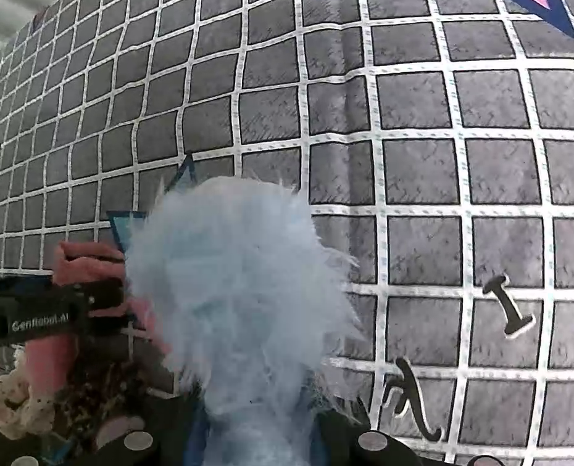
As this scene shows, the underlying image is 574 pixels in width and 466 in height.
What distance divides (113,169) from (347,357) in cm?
21.7

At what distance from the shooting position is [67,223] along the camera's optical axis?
28.8 centimetres

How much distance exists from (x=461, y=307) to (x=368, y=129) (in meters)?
0.101

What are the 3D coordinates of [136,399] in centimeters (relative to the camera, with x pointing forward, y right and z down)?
(21.7, -9.8, 10.8)

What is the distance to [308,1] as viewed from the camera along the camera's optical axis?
0.716ft

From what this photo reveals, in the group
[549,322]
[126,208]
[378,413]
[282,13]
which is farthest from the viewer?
[126,208]

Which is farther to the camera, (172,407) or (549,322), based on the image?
(549,322)

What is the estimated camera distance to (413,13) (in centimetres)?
19.0

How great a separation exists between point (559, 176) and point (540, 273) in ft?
0.160

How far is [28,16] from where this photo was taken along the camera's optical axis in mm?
876

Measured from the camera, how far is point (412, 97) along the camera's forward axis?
0.186 meters

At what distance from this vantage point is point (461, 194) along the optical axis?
17.2cm

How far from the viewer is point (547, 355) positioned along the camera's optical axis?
144 mm

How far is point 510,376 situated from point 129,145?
28.6 centimetres

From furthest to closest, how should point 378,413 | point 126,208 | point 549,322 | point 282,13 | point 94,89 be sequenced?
point 94,89
point 126,208
point 282,13
point 378,413
point 549,322

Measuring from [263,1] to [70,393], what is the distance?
31.1cm

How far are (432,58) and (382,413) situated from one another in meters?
0.189

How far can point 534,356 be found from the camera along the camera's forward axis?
0.147 meters

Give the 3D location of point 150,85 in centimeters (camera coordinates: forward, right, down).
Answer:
(26.6, -10.2, -11.6)

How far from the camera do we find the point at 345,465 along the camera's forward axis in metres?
0.073

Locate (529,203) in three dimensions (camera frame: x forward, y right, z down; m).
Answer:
(0.157, 0.117, -0.017)

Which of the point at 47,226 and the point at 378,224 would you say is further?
the point at 47,226
